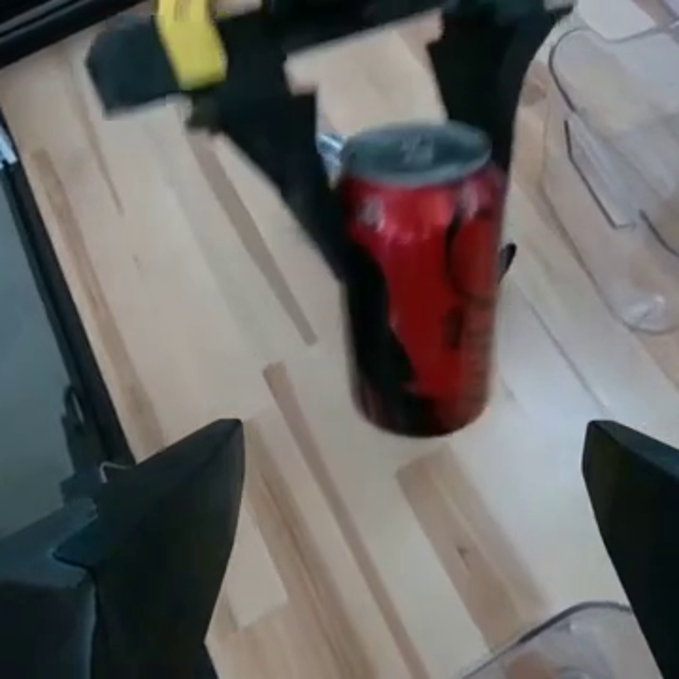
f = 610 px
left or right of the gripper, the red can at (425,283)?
Right
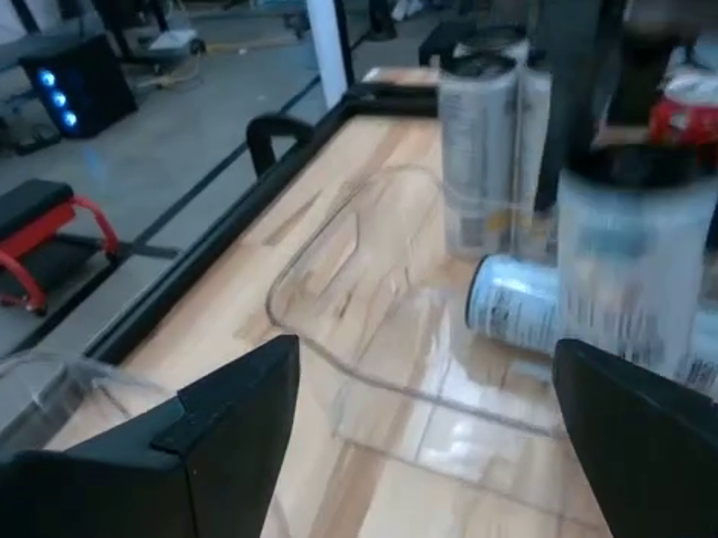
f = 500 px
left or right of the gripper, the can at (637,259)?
Right
